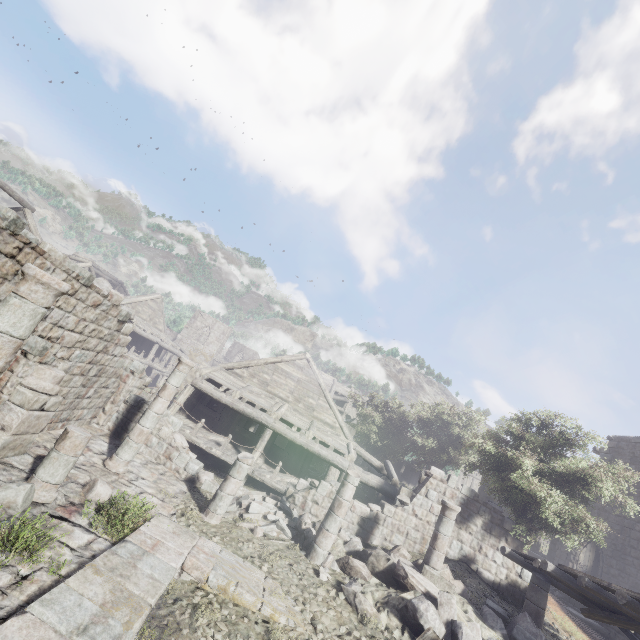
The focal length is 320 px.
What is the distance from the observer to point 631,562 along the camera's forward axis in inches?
615

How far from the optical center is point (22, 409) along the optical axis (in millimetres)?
7641

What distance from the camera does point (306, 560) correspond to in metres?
9.70

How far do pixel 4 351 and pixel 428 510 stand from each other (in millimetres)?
14269

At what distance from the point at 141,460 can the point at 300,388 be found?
8638 mm

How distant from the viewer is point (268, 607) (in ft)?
22.6

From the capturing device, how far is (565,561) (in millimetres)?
18547

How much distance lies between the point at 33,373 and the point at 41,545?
13.7 feet

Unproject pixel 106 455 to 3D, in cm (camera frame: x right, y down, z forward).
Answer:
(-721, 458, 1080)

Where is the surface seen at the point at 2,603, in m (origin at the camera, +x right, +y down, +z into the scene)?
(-4.18, 3.73, 4.21)

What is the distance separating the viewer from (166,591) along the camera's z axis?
250 inches

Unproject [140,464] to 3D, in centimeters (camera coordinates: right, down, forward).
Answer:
(-650, 523, 1159)

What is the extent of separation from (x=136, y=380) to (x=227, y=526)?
22.6 ft

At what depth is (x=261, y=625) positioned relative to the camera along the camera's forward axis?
6.49 metres

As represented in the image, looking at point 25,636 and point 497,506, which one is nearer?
point 25,636

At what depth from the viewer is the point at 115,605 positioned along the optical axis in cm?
470

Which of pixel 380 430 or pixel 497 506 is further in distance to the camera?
pixel 380 430

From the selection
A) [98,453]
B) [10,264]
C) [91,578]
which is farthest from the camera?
[98,453]

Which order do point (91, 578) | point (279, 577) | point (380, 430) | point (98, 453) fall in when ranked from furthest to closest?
point (380, 430) > point (98, 453) > point (279, 577) > point (91, 578)

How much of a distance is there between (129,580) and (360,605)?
19.1ft

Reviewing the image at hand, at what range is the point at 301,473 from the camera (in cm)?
1689

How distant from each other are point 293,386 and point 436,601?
11.5 m

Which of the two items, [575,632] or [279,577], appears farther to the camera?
[575,632]
